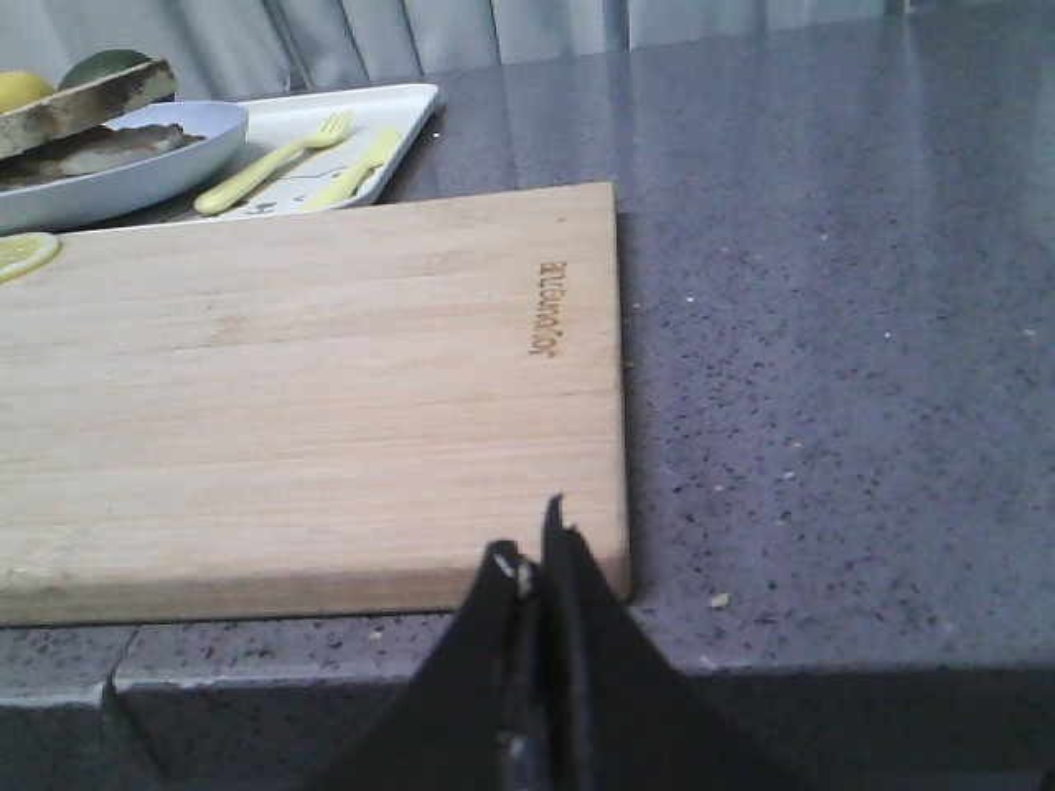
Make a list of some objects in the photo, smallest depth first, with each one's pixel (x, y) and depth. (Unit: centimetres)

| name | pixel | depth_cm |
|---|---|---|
| wooden cutting board | [338, 411] | 24.2 |
| white bowl | [75, 201] | 41.7 |
| bread slice | [78, 109] | 42.3 |
| yellow knife | [384, 144] | 52.0 |
| yellow fork | [333, 129] | 55.6 |
| green avocado | [99, 65] | 58.5 |
| white tray | [406, 107] | 60.4 |

